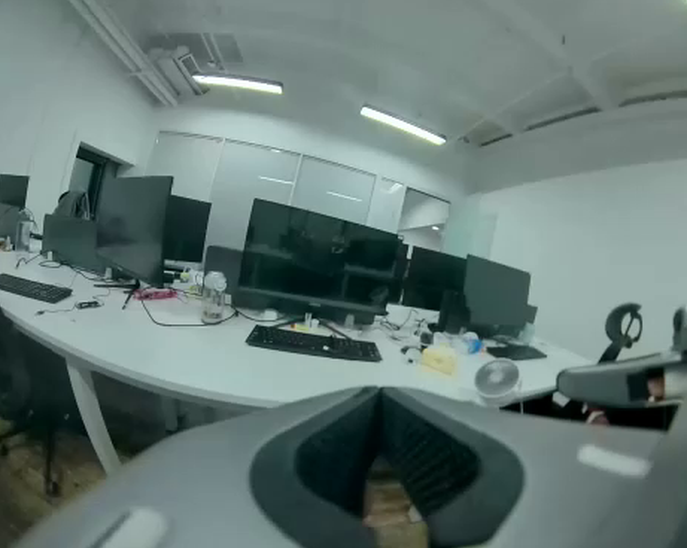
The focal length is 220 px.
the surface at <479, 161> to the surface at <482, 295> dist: 12.3 feet
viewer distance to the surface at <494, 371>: 1.7 feet
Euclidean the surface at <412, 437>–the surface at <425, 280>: 4.3 feet
